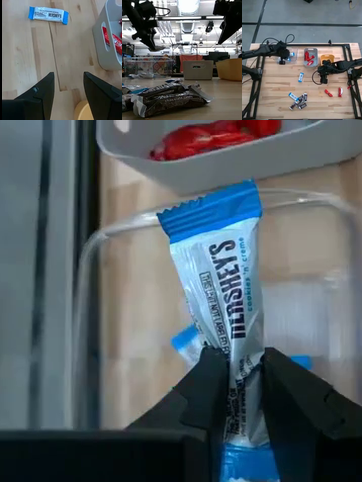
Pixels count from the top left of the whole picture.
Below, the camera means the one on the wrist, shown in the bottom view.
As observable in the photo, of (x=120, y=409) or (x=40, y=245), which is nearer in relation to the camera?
(x=120, y=409)

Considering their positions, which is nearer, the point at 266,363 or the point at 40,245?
the point at 266,363

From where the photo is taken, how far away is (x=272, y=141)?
21.0 centimetres

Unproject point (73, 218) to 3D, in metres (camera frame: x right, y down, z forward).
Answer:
(-0.107, -0.082, 0.340)

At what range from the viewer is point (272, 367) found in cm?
8.7

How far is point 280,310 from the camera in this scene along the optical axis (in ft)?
0.797

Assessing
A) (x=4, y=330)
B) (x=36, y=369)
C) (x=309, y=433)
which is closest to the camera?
(x=309, y=433)

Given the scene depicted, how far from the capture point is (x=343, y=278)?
0.740 ft

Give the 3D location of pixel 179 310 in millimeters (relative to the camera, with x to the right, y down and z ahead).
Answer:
(-1, 8, 287)

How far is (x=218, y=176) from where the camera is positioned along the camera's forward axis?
0.259 meters

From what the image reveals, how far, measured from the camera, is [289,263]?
245 millimetres

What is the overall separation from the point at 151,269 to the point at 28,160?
185.9 centimetres

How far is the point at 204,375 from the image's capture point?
0.082 metres

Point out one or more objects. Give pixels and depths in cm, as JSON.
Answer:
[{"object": "blue-and-white candy bar", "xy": [225, 292], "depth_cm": 9.7}]

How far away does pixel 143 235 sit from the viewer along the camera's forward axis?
0.316 metres

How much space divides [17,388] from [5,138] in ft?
4.565

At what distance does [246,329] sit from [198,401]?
0.113 ft

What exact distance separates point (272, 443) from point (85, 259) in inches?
11.22
